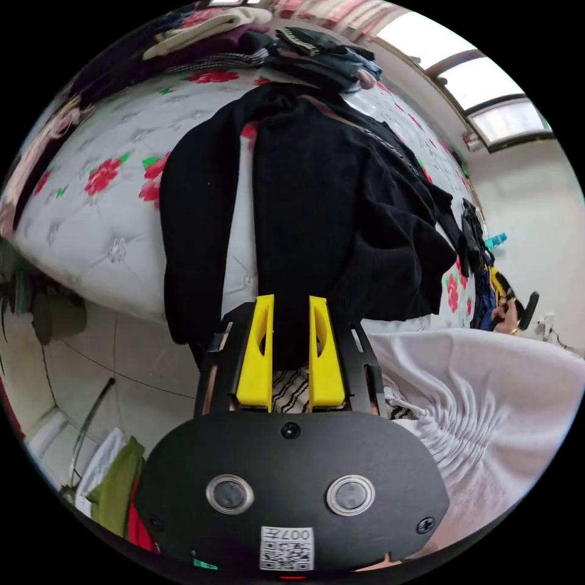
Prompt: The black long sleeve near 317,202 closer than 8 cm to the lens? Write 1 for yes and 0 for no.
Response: 0

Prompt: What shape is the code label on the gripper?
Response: Roughly rectangular

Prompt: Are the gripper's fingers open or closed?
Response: The gripper's fingers are open, with a gap between them.

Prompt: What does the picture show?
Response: A gripper with two yellow fingers is in front of a black garment spread on a white bed surface with red flowers, with more clothes around it.

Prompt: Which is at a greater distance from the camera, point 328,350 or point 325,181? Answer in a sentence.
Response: Point 325,181 is further.

